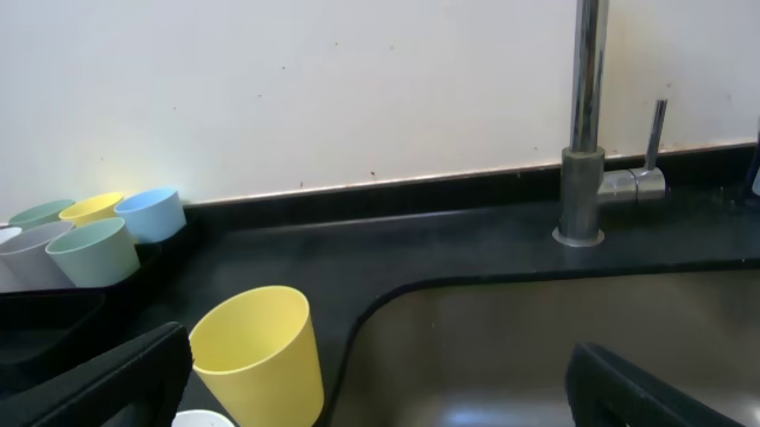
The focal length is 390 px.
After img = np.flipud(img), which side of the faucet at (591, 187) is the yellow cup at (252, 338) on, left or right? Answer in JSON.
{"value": "left"}
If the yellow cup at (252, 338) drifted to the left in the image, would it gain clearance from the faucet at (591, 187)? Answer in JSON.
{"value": "yes"}
